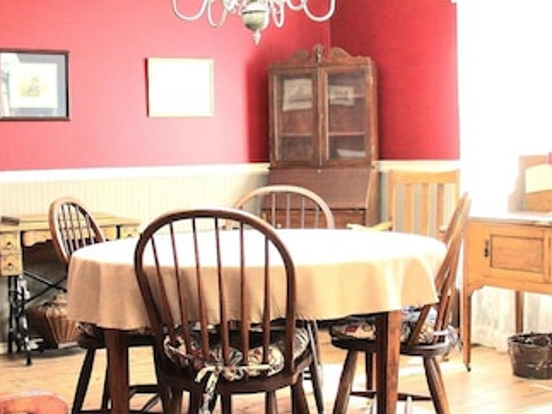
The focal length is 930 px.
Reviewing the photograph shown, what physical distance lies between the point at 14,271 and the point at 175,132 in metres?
1.44

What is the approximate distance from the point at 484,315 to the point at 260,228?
2852 mm

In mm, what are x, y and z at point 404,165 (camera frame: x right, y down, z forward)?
(770, -251, 5624)

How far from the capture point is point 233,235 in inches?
148

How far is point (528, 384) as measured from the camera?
422cm

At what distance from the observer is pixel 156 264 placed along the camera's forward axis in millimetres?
2704

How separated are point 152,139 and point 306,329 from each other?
2827 mm

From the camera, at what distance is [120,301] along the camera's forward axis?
286cm

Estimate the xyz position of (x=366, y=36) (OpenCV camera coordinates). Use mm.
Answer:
(567, -1067, 5884)

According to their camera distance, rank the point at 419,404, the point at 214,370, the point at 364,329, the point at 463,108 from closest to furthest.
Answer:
1. the point at 214,370
2. the point at 364,329
3. the point at 419,404
4. the point at 463,108

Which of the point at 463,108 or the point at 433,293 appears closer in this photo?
the point at 433,293

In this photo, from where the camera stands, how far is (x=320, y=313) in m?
2.76

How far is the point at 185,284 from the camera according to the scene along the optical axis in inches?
110

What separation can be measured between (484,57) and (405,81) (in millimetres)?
665

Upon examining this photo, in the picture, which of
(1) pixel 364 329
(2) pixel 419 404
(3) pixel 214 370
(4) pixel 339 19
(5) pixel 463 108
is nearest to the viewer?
(3) pixel 214 370

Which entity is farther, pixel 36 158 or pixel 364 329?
pixel 36 158

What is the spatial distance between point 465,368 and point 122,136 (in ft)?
7.97

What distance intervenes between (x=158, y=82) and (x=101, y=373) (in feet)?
6.30

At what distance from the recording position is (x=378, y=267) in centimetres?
284

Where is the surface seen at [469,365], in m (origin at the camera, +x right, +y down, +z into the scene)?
(0.94, 0.77, 4.55)

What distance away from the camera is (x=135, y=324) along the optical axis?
2.86 m

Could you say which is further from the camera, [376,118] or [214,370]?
[376,118]

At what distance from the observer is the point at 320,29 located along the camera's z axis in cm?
621
